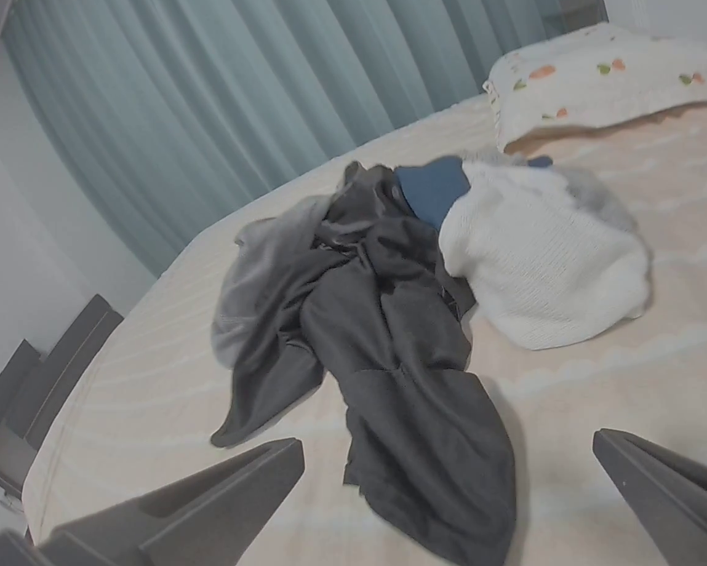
**What's the distance from my viewpoint to the point at (252, 192) (inches)?**
72.1

**Checking: how far is the point at (264, 178) from my camera right now (inches)?**
68.7

**Can you measure the point at (264, 178) to the point at (433, 371) (inches)?**
69.0

**Looking at this photo, would you say the point at (433, 371) is nearer to the camera than the point at (371, 316)?**
Yes.

